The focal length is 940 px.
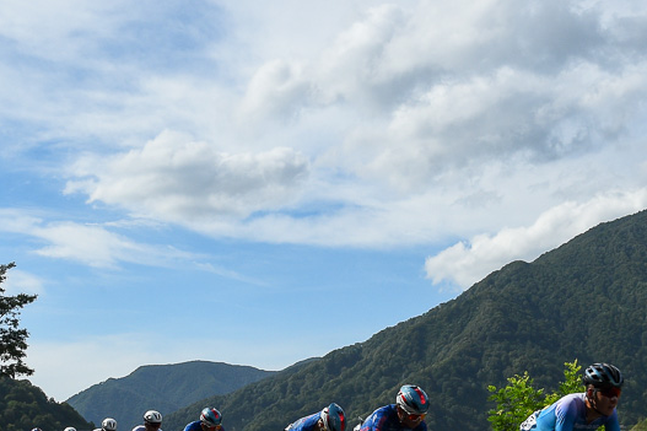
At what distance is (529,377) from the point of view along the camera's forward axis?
17.3 metres

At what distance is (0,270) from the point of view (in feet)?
183

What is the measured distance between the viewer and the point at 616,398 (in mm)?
7030

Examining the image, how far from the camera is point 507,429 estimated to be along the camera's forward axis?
53.8 feet

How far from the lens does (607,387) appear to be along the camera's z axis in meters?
6.67

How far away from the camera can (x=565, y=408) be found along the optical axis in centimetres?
687
